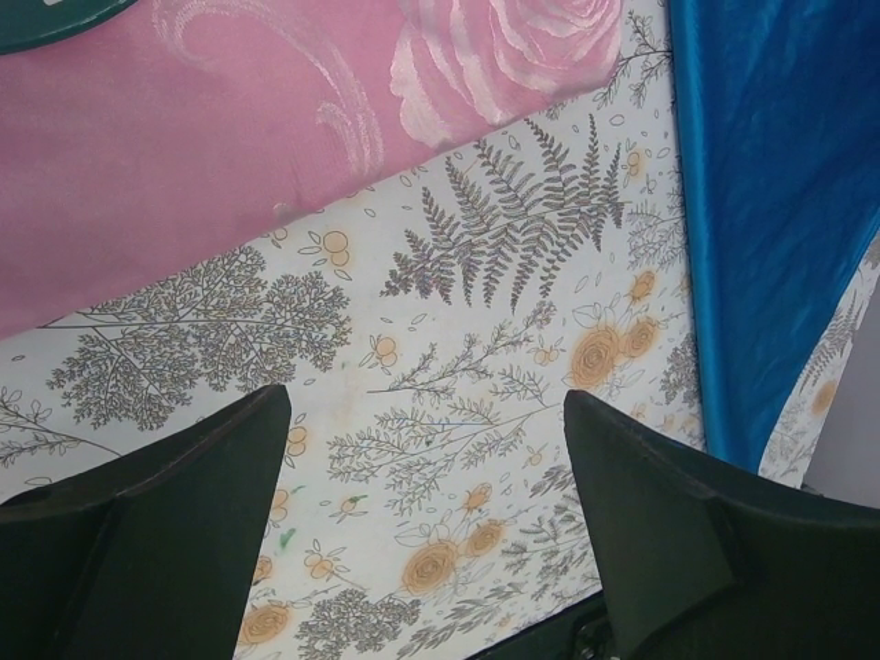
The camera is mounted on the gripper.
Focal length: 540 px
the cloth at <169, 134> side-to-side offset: left: 8.7 cm
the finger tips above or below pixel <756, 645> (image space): above
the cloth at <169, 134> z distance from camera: 18.1 cm
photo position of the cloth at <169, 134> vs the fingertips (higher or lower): higher
